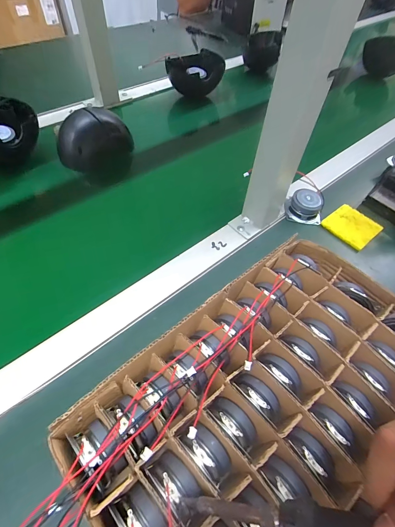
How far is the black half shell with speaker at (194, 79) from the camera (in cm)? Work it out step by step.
Opposite edges: (165, 68), (225, 68)
True size ~ 13.5 cm
Size in the image = 225 - 165 = 60 px
Focal length ~ 270 px
Depth = focal length * true size / size in the image = 270 * 13.5 / 60 = 60.8 cm
